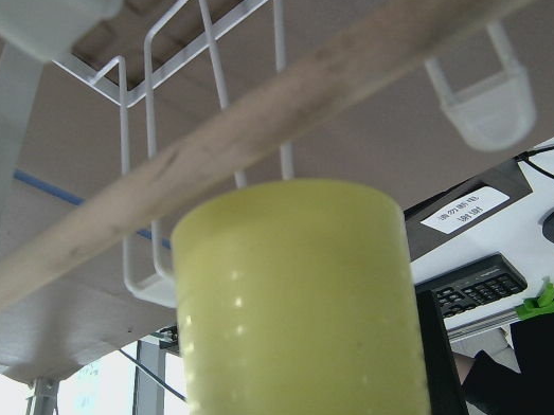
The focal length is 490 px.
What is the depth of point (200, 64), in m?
0.297
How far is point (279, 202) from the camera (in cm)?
10.8
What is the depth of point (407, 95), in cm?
33.4
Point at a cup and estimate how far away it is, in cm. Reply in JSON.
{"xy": [300, 339], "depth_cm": 9.9}
